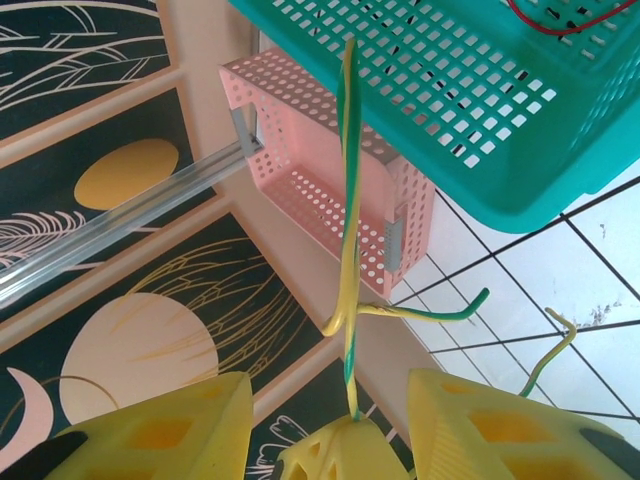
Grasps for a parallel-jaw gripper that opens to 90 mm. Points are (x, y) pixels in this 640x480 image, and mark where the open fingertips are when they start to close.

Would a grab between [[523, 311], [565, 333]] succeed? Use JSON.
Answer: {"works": false, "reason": "finger_hits_object"}

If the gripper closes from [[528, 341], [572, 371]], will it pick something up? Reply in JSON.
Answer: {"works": true}

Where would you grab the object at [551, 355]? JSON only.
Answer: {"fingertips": [[533, 350], [559, 368]]}

